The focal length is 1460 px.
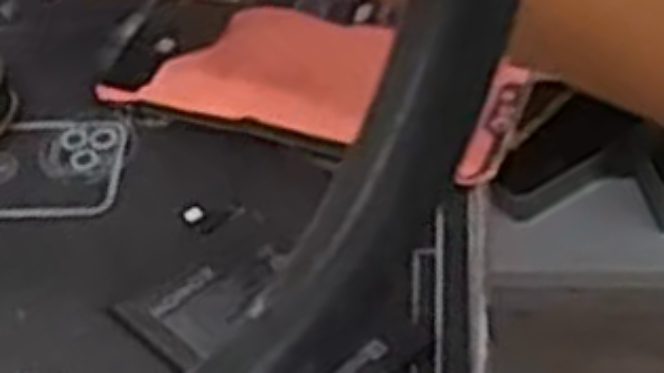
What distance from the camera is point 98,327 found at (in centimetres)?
48.2

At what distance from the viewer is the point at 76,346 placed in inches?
18.73

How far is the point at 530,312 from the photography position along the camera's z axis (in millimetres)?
1446

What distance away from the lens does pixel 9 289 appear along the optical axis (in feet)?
1.636

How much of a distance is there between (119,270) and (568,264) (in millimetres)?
989

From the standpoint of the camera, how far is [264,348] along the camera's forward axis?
22.2cm

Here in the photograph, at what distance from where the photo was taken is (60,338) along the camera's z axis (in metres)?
0.480

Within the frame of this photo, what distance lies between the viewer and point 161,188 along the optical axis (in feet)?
1.718

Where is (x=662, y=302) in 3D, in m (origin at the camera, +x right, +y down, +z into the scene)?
(0.322, 0.113, 1.416)

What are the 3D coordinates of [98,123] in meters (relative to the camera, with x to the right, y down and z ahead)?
(-0.088, -0.024, 0.551)

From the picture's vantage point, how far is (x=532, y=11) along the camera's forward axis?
42.8 cm

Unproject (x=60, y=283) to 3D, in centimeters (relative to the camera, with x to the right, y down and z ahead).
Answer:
(-9.3, 3.3, 49.7)

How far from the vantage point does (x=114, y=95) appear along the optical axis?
1.831ft
